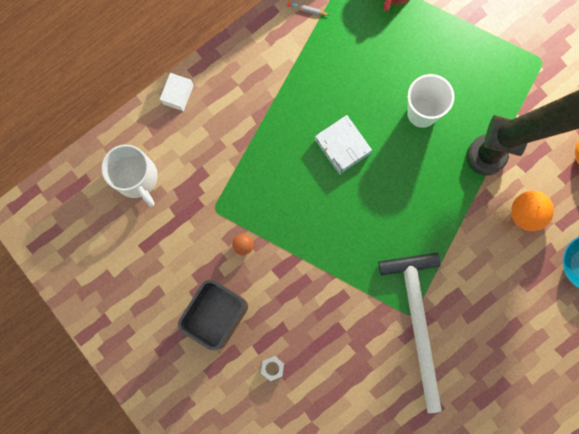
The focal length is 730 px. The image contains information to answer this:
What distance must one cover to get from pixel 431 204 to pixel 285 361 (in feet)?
1.31

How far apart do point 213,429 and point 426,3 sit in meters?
0.91

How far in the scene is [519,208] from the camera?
4.319ft

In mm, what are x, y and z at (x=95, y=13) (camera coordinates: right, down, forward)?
(-569, -597, 2149)

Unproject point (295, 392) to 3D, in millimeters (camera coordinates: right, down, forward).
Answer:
(10, 319, 1335)

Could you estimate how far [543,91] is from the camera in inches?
55.37

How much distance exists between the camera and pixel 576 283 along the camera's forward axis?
1.33m

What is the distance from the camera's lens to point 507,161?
1354 mm

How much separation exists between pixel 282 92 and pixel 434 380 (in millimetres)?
609

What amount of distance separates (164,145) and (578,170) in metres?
0.79

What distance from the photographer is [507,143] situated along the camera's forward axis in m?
1.17

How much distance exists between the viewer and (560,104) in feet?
2.80

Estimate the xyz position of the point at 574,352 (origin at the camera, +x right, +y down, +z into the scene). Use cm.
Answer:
(51.8, 24.7, 133.1)

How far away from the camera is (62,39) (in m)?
2.14

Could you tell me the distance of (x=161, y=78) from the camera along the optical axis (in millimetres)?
1433

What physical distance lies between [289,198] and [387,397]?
40.8 centimetres

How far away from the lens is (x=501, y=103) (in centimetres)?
140.5
